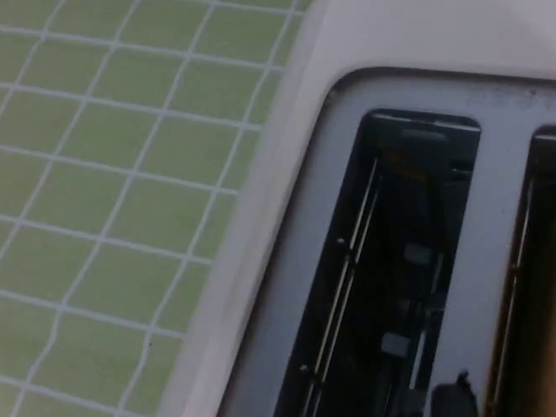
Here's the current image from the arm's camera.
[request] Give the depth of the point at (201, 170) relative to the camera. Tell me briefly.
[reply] From where the picture was taken, the point at (201, 170) is about 41.9 cm away.
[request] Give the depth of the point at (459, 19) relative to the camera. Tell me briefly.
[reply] From where the picture was taken, the point at (459, 19) is about 21.4 cm away.
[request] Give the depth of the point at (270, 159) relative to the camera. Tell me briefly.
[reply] From where the picture was taken, the point at (270, 159) is about 20.3 cm away.
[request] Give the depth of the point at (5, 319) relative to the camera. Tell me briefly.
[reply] From where the picture was taken, the point at (5, 319) is about 39.7 cm away.
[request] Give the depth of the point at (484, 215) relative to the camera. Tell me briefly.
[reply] From where the picture was taken, the point at (484, 215) is about 18.2 cm away.
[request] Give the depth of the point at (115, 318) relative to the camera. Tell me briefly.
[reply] From where the picture was taken, the point at (115, 318) is about 38.2 cm away.
